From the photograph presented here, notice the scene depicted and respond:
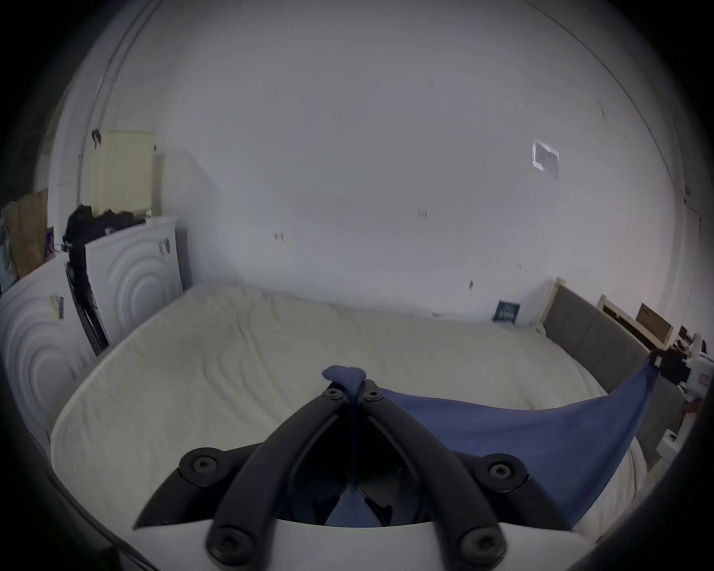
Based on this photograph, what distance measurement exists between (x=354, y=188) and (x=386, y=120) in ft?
1.146

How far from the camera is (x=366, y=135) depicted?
76.1cm

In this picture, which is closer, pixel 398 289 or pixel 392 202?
pixel 392 202

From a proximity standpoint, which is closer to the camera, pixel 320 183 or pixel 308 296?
pixel 320 183

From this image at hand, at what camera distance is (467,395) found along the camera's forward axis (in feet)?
1.752

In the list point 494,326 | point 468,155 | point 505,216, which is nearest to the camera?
point 468,155

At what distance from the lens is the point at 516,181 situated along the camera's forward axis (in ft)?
2.534

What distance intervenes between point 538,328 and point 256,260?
64.55 inches

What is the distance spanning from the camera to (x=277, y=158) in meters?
0.809

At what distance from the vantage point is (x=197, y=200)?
889mm

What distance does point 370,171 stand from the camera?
2.701ft

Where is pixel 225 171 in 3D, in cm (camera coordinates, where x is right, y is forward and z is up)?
(-66.0, 83.0, 58.0)

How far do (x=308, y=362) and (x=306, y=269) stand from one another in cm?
52.3

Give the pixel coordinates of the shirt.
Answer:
[502, 432]

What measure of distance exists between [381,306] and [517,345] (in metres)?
0.708

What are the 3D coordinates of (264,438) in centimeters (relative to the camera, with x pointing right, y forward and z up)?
(-19.6, 34.7, -32.2)

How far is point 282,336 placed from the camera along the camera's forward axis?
68.0cm

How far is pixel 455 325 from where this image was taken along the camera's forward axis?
93.5 centimetres
